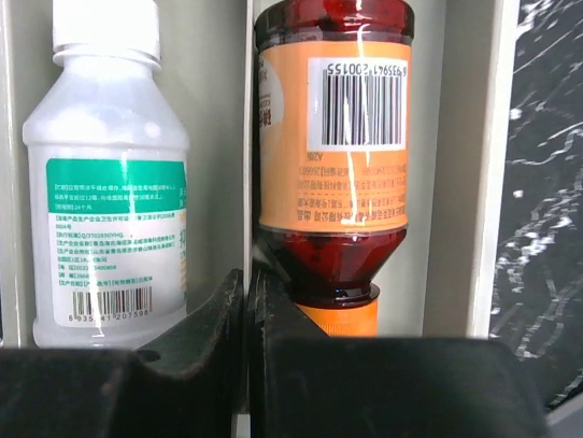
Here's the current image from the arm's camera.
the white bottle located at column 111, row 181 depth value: 0.107 metres
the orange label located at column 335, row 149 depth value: 0.108 metres
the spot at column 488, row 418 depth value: 0.031 metres
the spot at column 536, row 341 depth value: 0.279 metres
